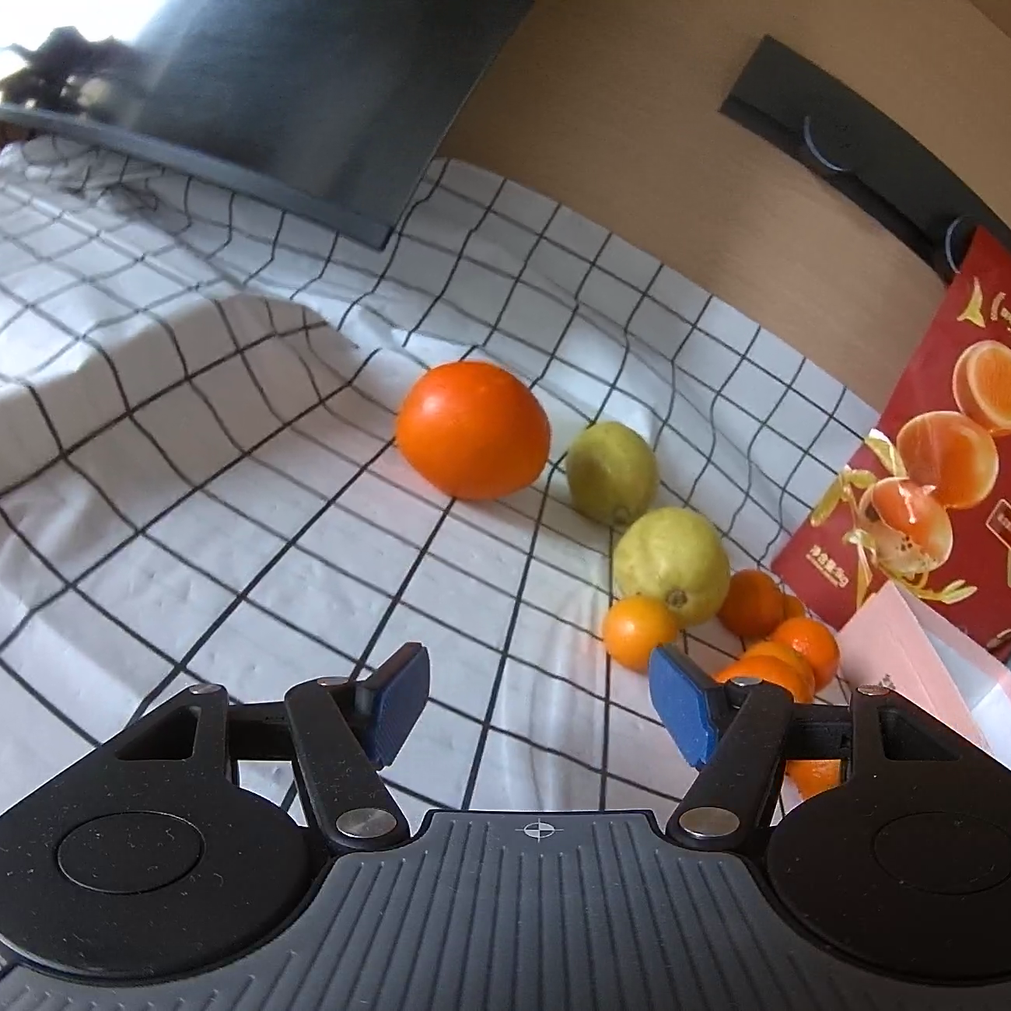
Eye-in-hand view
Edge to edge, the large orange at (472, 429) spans 3.0 inches.
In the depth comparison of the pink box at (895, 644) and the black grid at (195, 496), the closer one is the black grid.
